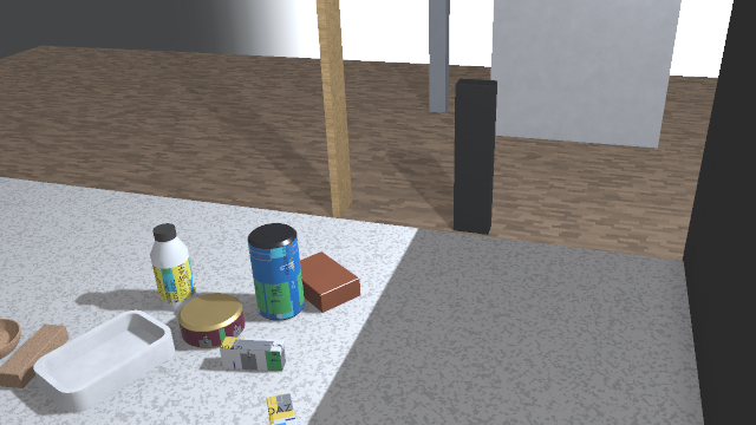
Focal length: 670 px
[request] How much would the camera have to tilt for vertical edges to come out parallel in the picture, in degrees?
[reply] 27 degrees
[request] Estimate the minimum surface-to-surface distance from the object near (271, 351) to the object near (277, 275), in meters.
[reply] 0.08m
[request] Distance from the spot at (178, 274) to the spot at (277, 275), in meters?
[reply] 0.15m
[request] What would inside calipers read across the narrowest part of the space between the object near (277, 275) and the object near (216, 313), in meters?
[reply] 0.02m
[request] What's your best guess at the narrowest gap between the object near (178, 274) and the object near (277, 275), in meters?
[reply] 0.10m
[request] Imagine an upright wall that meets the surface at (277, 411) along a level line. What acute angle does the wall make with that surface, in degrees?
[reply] 90 degrees
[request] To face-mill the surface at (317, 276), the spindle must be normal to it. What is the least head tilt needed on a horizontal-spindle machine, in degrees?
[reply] 90 degrees
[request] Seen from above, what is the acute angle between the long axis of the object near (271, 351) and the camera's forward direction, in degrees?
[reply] 82 degrees
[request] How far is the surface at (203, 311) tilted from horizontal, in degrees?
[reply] 0 degrees
